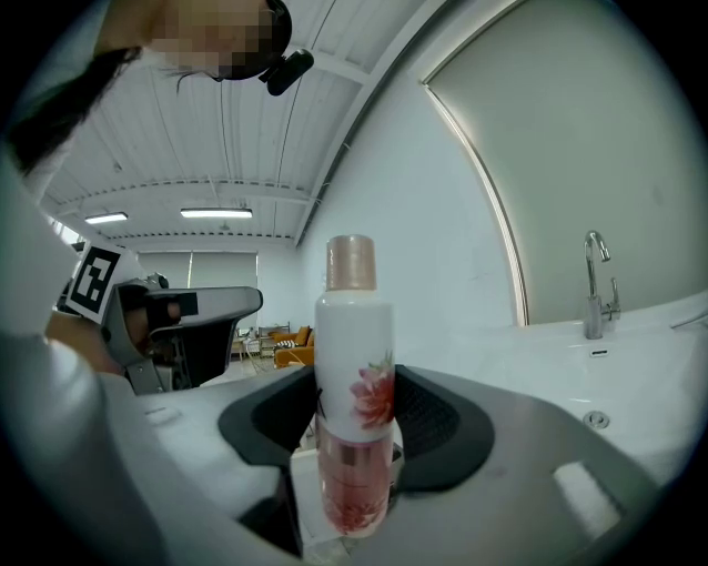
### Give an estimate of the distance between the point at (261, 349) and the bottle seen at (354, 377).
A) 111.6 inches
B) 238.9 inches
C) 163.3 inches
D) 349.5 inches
C

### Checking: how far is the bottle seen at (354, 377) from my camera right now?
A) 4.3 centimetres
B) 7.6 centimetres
B

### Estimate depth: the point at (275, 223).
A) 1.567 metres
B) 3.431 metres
B

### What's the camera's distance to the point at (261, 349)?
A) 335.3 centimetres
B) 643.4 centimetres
A

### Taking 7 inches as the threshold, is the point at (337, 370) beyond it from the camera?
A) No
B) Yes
A

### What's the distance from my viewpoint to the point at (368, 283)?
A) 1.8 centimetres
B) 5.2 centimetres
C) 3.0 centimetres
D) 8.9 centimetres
D

